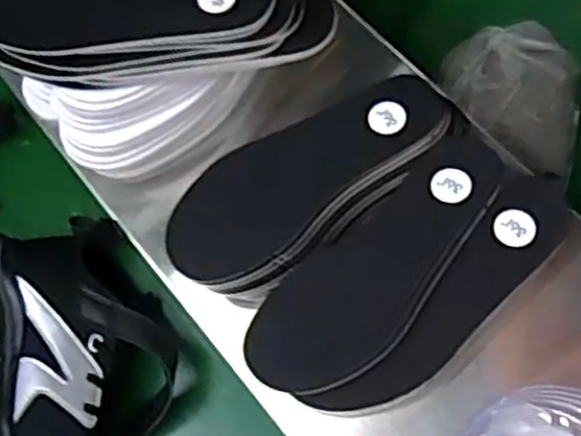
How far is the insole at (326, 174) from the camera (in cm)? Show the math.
Opposite edges: (183, 276), (422, 80)
Physical size ≈ 19.5 cm
Apparent size = √((422 − 183)² + (276 − 80)²) = 309 px
Focal length ≈ 750 px
Depth = focal length × physical size / apparent size = 750 × 19.5 / 309 = 47.3 cm
